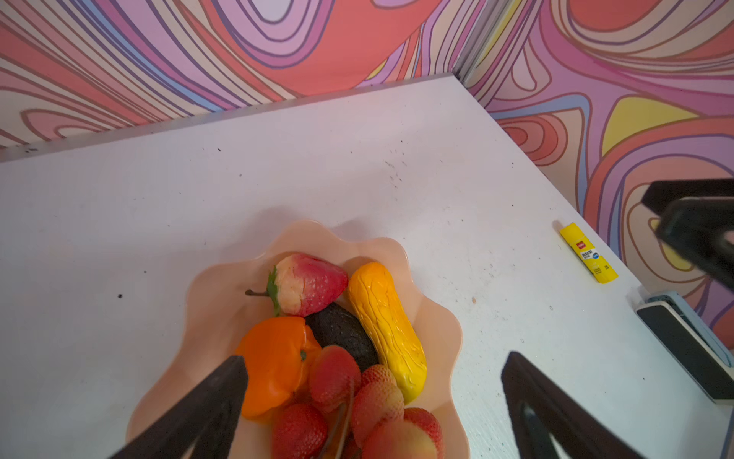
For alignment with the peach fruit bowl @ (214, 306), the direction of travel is left.
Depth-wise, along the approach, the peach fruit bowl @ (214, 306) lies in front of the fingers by 10.6 centimetres.
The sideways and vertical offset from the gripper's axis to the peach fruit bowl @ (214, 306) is 12.9 centimetres to the left and 6.7 centimetres down.
